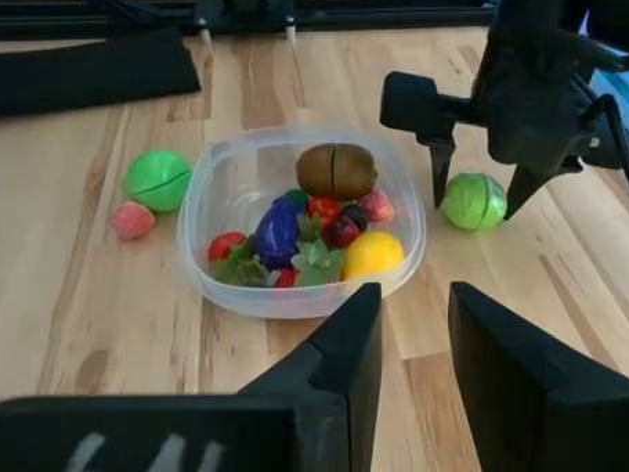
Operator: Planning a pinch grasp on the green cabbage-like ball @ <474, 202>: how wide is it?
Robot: Roughly 52 millimeters.
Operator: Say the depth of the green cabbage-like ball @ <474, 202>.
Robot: 362 millimeters or so.
